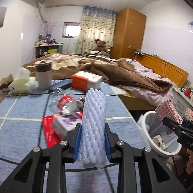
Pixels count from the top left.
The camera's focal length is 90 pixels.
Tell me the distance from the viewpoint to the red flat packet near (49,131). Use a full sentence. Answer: The red flat packet near (49,131) has a depth from the camera of 0.206 meters.
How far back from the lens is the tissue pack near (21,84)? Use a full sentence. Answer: Seen from the camera, the tissue pack near (21,84) lies at a depth of 0.318 meters.
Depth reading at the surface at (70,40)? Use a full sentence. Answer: From the lens, the surface at (70,40) is about 2.264 meters away.
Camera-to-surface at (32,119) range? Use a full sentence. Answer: The distance from the camera to the surface at (32,119) comes out to 0.239 meters.
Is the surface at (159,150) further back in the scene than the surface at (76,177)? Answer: yes
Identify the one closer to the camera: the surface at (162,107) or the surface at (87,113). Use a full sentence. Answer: In this photo, of the surface at (162,107) and the surface at (87,113), the one closer to the camera is the surface at (87,113).
